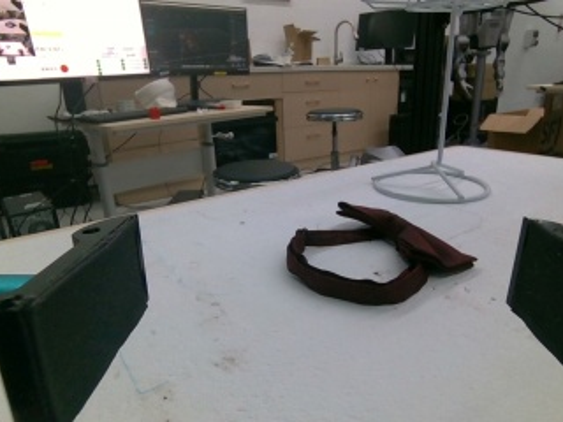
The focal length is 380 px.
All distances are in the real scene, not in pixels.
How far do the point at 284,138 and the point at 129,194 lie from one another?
1.203 m

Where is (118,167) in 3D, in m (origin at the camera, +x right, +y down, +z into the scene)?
(-0.761, -0.202, 1.798)

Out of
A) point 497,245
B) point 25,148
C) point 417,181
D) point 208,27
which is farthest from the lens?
point 25,148

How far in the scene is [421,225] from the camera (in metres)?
0.354

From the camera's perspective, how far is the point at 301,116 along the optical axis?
298.7cm

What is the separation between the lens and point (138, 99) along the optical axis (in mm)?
1816

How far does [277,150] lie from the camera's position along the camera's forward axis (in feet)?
9.812

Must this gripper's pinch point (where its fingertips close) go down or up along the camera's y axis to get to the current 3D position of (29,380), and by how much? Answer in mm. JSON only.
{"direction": "down", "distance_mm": 17}

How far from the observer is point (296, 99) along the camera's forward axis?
291.9 cm

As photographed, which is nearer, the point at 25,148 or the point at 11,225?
the point at 11,225

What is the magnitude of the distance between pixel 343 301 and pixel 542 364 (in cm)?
10.8

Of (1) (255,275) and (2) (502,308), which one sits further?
(1) (255,275)

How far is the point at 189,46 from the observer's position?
1.864 meters

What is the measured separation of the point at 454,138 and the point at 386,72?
884 millimetres

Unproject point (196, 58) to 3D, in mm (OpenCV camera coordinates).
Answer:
(-423, -756, 1899)

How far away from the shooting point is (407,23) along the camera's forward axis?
3.133 m

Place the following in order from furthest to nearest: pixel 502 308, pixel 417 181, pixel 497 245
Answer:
pixel 417 181, pixel 497 245, pixel 502 308

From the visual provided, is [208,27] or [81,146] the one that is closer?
[208,27]

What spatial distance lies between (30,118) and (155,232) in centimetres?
278.4

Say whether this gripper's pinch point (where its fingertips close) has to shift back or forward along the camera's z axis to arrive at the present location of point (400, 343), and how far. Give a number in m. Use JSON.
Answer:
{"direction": "forward", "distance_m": 0.089}

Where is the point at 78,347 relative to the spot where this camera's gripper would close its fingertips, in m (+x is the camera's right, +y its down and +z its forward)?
(-0.046, 0.016, -0.049)

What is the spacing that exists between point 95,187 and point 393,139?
2.395 m

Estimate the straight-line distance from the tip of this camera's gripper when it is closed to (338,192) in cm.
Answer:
35.6

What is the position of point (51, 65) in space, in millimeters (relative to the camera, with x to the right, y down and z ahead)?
(-876, -555, 1464)

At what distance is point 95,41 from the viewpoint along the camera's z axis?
154.8 cm

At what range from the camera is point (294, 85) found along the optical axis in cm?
287.9

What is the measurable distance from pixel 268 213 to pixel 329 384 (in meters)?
0.240
